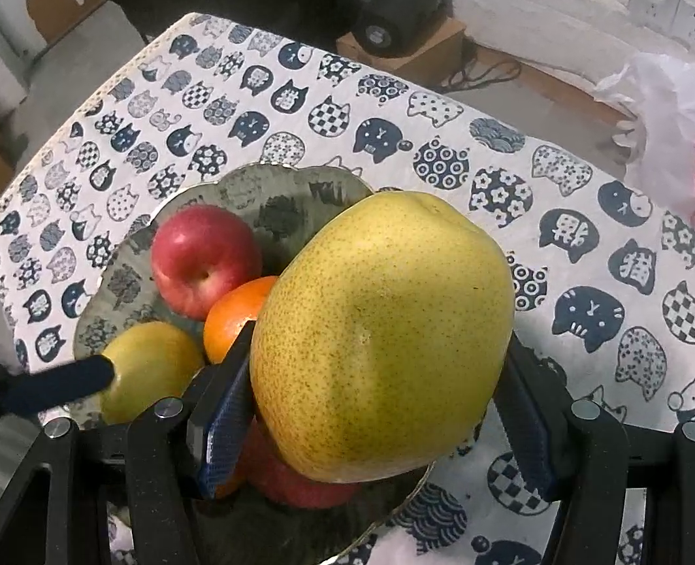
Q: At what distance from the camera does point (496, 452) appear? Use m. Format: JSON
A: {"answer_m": 0.179}
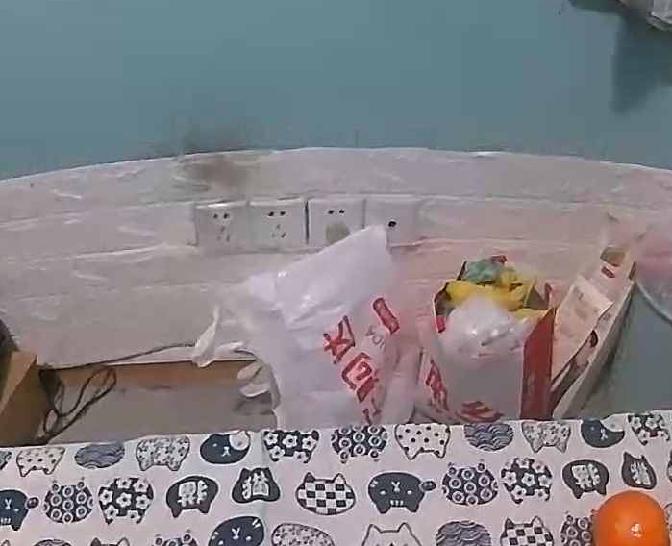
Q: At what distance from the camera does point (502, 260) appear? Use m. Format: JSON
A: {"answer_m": 0.898}
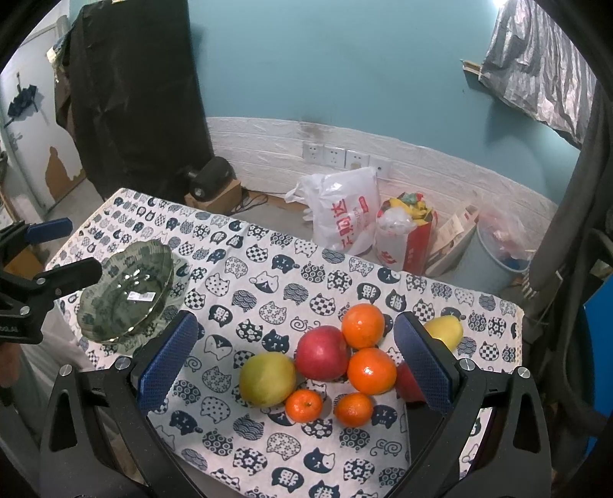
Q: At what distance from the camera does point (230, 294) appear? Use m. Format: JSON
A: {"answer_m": 0.373}
